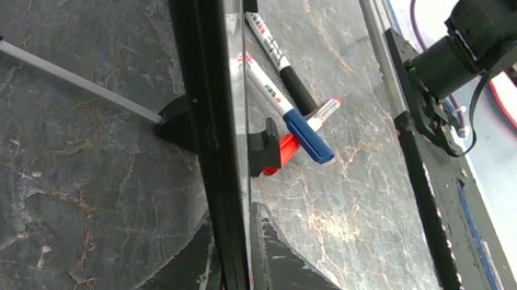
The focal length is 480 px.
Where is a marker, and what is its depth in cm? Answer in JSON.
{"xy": [287, 71], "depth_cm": 36.6}
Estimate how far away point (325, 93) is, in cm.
41.3
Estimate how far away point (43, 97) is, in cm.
20.9
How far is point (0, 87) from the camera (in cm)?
19.8
